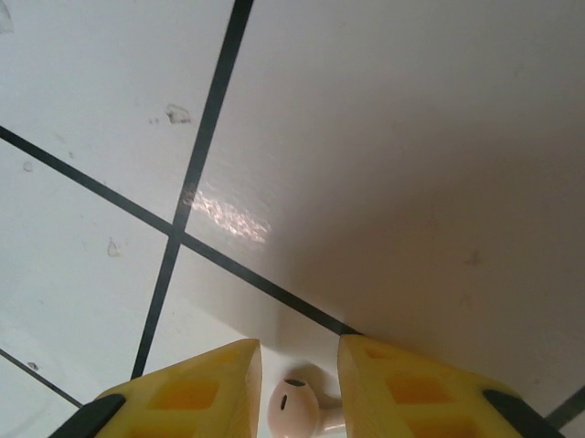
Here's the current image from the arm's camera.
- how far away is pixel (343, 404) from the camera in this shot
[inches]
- 3.5 inches or so.
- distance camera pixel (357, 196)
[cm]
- About 7.6 centimeters.
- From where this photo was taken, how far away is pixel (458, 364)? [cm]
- About 8.3 centimeters.
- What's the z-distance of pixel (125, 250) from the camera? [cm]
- Pixel (125, 250) sits about 10.5 centimeters away.
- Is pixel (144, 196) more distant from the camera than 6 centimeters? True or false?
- True.
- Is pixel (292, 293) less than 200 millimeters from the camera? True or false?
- True.
